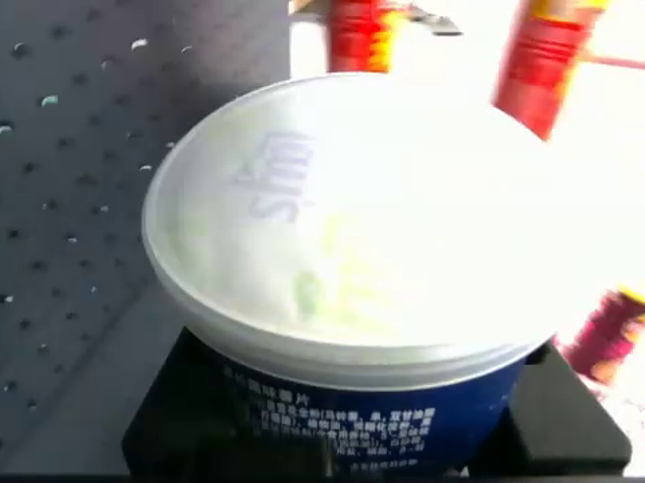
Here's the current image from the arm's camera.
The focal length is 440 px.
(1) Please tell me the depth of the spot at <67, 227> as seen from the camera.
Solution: approx. 24.5 cm
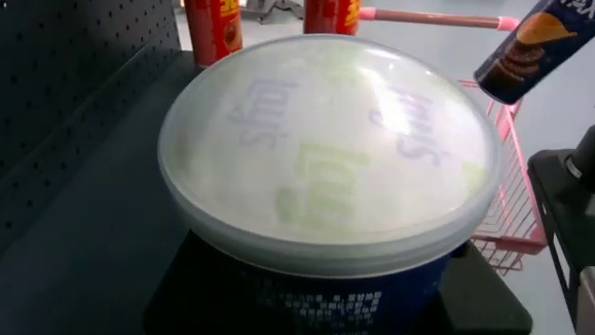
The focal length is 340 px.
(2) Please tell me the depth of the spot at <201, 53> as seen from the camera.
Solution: approx. 39.9 cm
